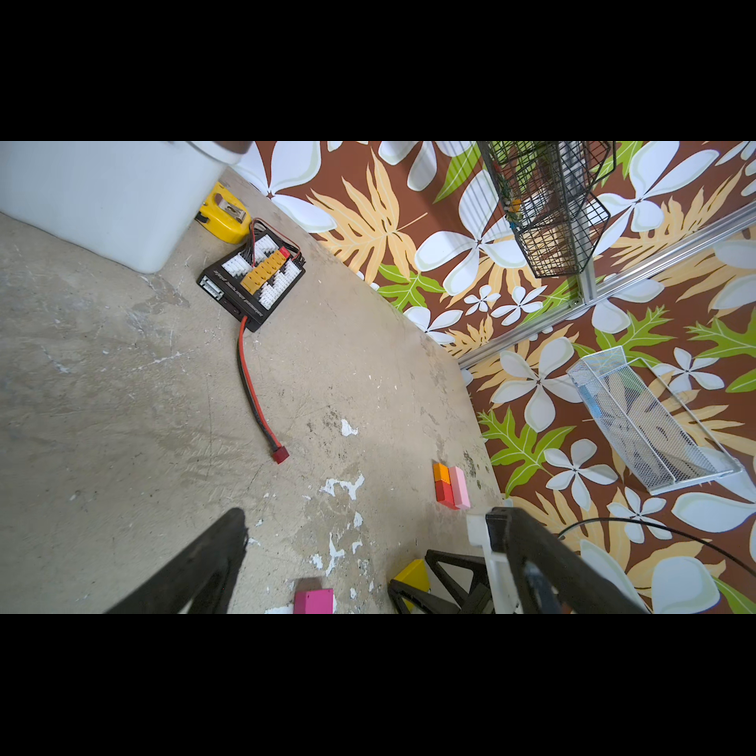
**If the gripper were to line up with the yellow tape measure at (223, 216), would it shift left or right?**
left

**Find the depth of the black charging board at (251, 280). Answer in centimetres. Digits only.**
28.1

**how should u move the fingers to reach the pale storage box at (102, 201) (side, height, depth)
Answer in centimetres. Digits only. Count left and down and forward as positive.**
(17.0, -10.4, 13.5)

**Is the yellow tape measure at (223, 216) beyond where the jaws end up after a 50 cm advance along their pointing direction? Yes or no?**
no

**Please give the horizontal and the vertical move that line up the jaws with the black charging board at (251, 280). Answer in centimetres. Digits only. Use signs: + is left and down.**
(12.9, -4.5)

